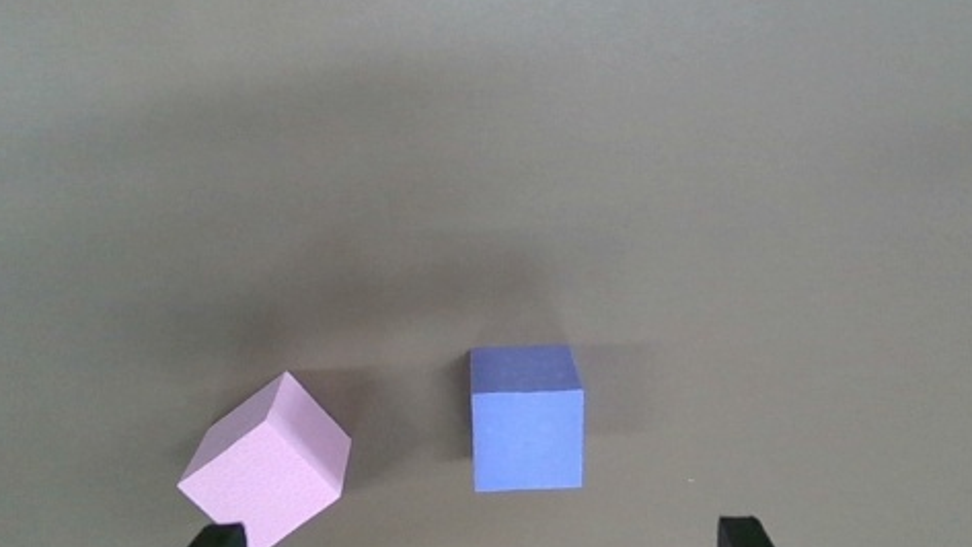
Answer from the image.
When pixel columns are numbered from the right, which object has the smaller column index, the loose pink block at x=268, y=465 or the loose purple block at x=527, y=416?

the loose purple block

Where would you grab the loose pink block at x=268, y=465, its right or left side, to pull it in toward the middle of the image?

right

